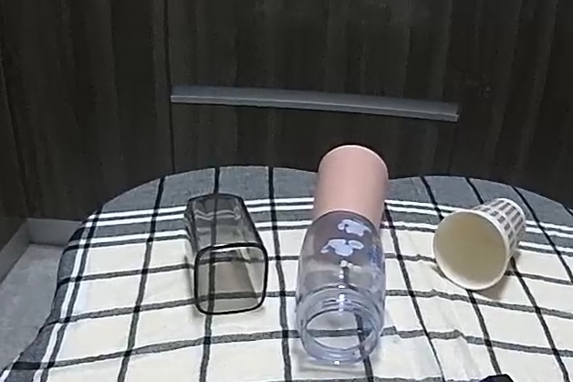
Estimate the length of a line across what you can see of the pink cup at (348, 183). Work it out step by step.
Real size ≈ 6.6 cm
Opposite edges: (318, 180), (386, 187)
Apparent size = √((386 − 318)² + (187 − 180)²) = 68 px
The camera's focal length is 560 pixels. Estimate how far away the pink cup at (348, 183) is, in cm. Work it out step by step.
Depth = focal length × real size / apparent size = 560 × 6.6 / 68 = 54.4 cm
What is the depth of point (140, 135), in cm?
116.7
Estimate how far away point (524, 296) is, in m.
0.452
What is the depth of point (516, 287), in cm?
46.5
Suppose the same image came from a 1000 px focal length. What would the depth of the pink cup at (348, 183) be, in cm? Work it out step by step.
Depth = focal length × real size / apparent size = 1000 × 6.6 / 68 = 97.1 cm
